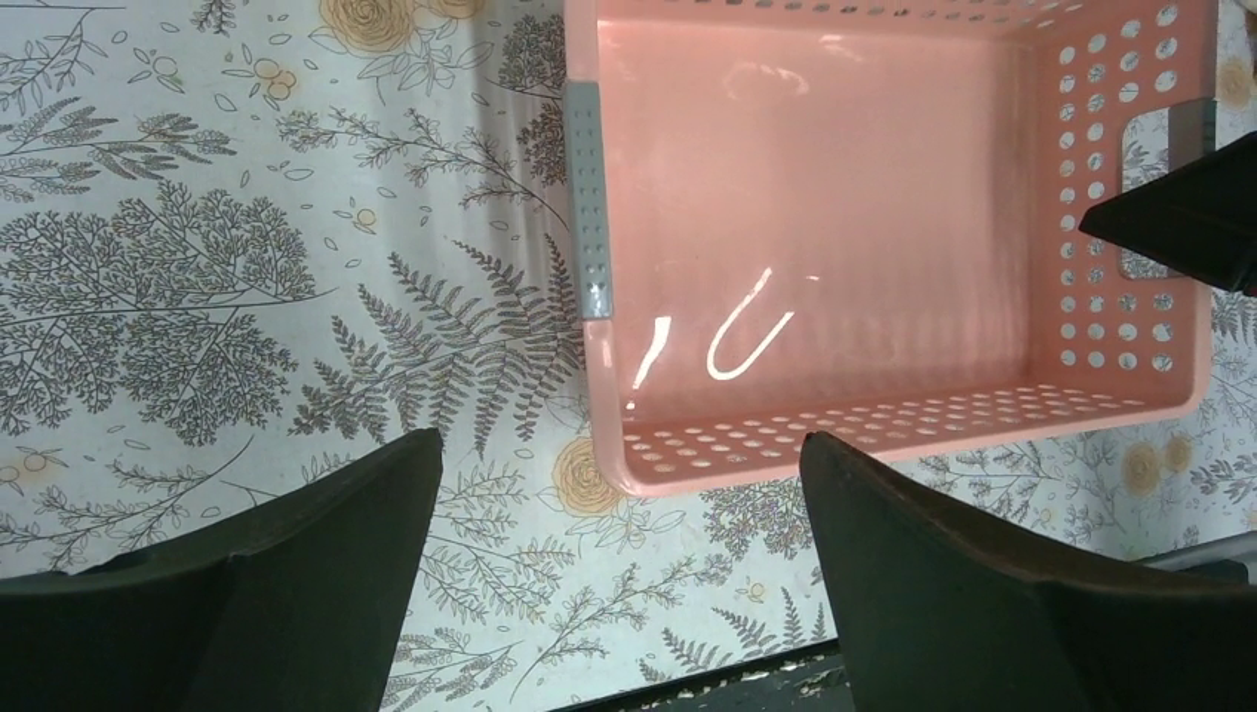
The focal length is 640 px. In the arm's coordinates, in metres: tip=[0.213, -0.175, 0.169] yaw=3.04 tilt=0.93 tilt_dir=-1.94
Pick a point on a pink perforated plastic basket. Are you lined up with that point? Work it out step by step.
Pink perforated plastic basket: at (844, 159)
Spot straight below the gripper: (512, 404)
Error right in the picture ≈ 0.169 m
Error up in the picture ≈ 0.127 m
Picture right, in the arm's axes = (cos(yaw), sin(yaw)) = (cos(3.04), sin(3.04)) = (-0.995, 0.101)
Picture up, in the arm's axes = (-sin(yaw), cos(yaw)) = (-0.101, -0.995)
Move = error right × picture right + error up × picture up = 0.169 × (-0.995, 0.101) + 0.127 × (-0.101, -0.995) = (-0.181, -0.109) m
Goal = tip + move = (0.213, -0.175) + (-0.181, -0.109) = (0.032, -0.284) m
Length of the move = √((-0.181)² + (-0.109)²) = 0.211 m
Lined up (within 0.02 m)? 0.211 ≥ 0.02, so no
